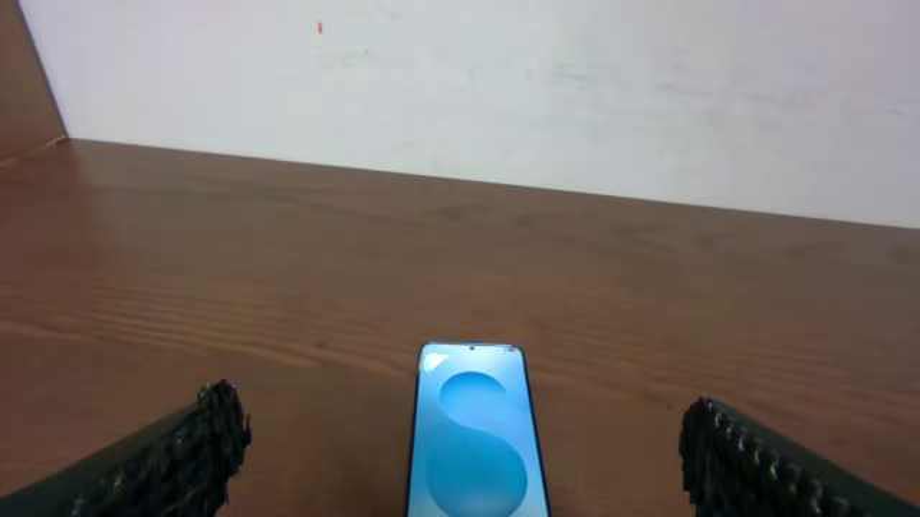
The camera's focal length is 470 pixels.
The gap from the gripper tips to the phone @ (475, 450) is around 19.0 centimeters.
